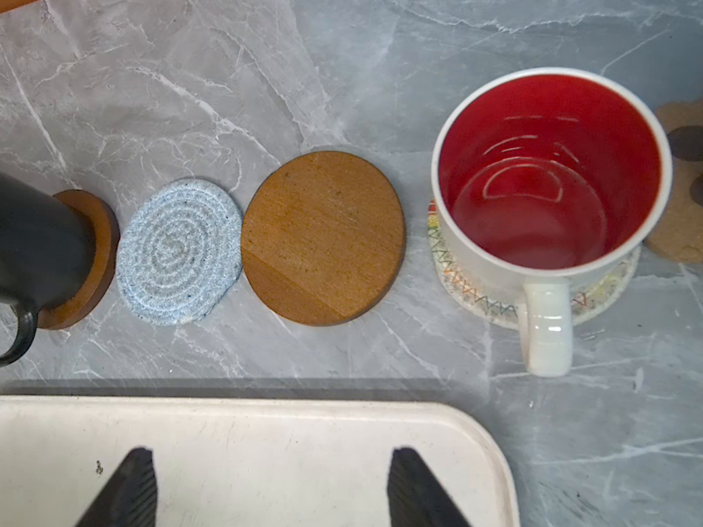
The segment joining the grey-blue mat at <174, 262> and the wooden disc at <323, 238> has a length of 0.114 meters.
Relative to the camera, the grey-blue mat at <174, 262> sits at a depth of 0.317 meters.
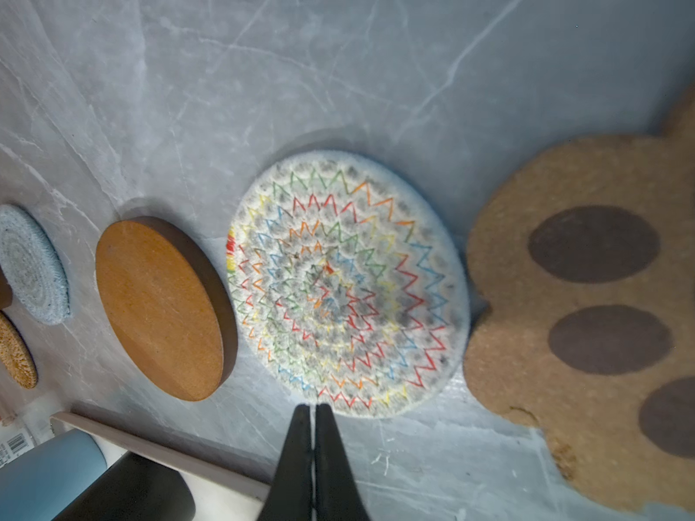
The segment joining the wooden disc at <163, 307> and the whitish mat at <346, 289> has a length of 0.112 meters.
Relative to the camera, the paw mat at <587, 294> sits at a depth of 0.085 meters.
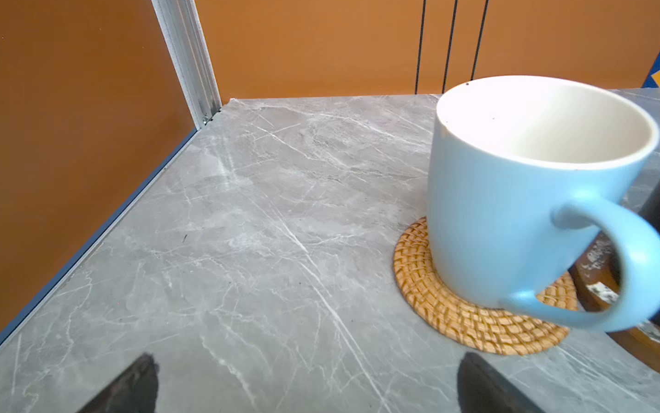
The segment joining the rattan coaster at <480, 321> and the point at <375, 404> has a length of 0.075 meters.
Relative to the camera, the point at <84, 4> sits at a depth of 0.301 meters.
